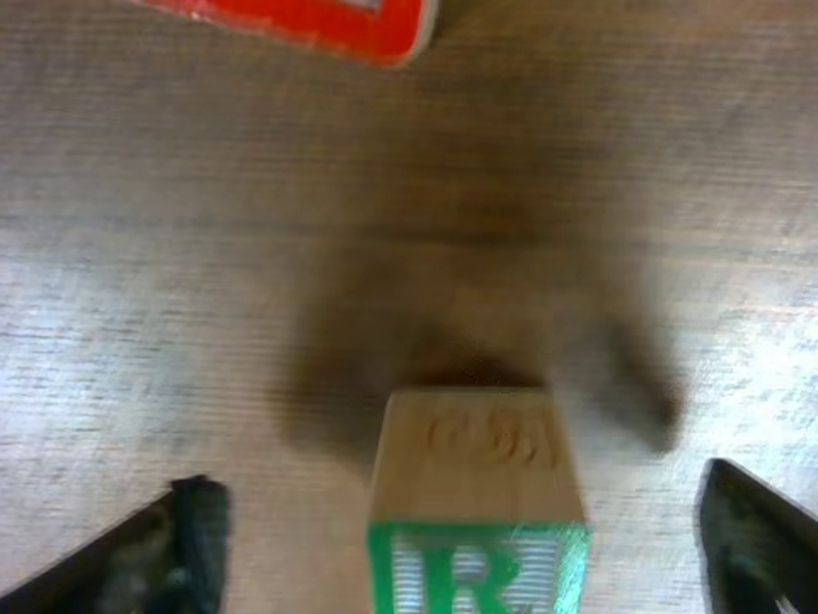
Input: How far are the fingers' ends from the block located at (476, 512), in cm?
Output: 2.2 cm
